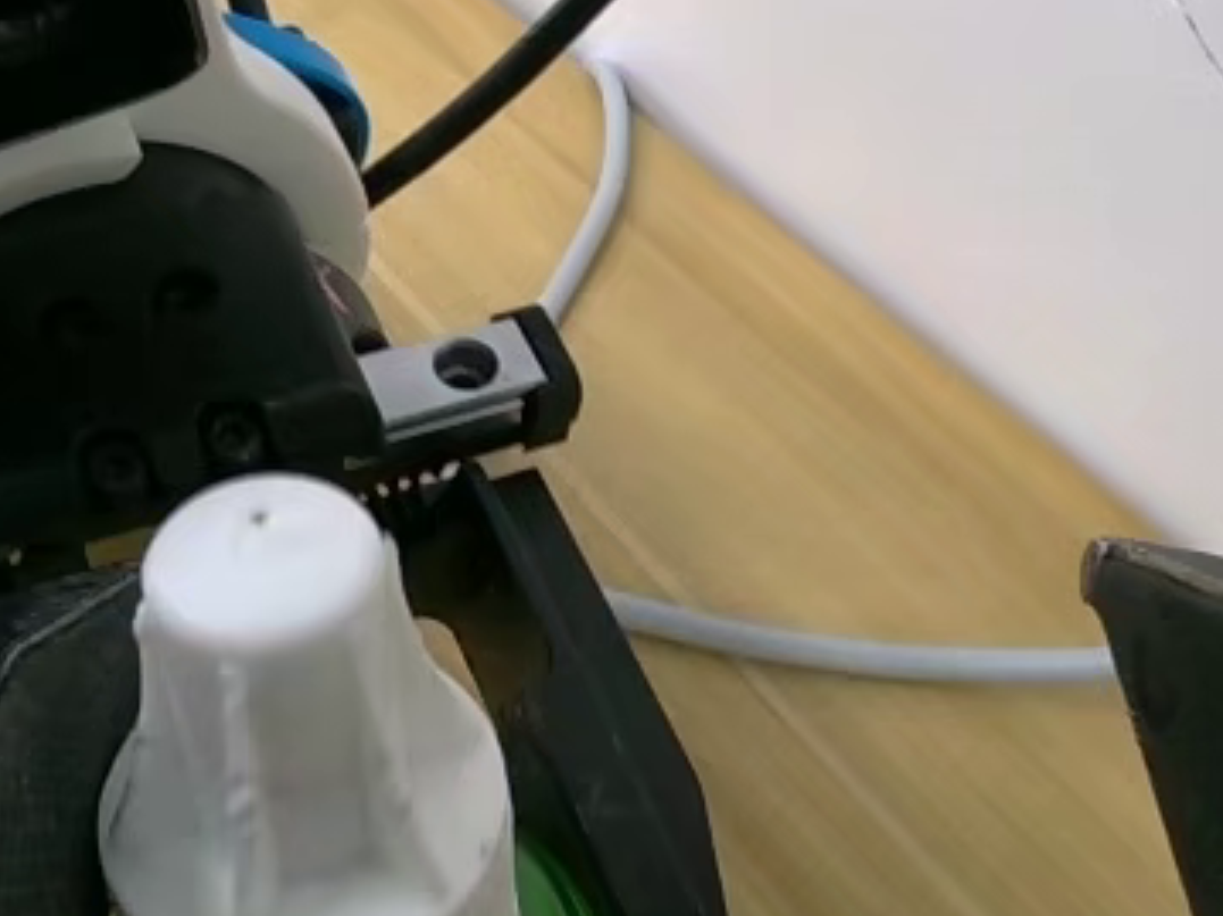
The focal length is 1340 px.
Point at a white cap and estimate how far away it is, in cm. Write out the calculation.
Pixel: (304, 822)
Opposite edges: (105, 813), (506, 786)
Span in the image = √((506 − 105)² + (813 − 786)²) = 402 px
Actual span ≈ 2.4 cm
Depth = focal length × actual span ÷ span in the image = 1340 × 2.4 ÷ 402 = 8.0 cm
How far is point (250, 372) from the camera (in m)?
0.12
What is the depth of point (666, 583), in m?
0.30
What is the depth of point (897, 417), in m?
0.33
